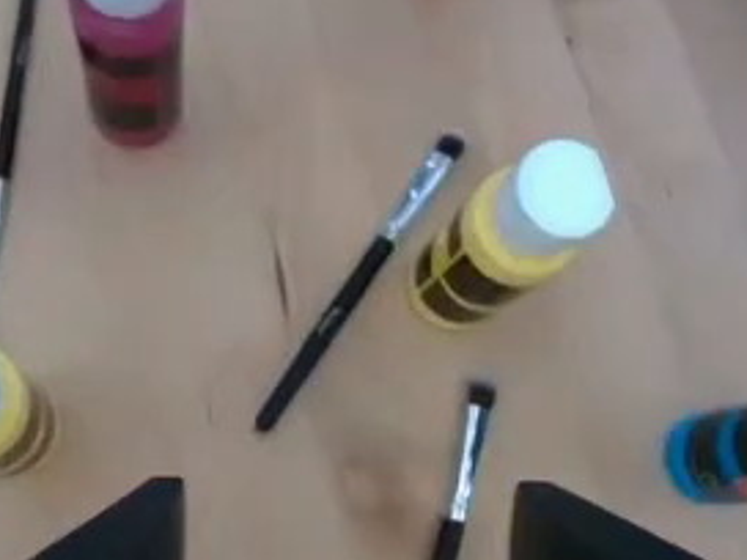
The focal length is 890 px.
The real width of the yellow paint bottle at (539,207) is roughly 31 millimetres.
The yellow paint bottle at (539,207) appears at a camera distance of 229 millimetres.
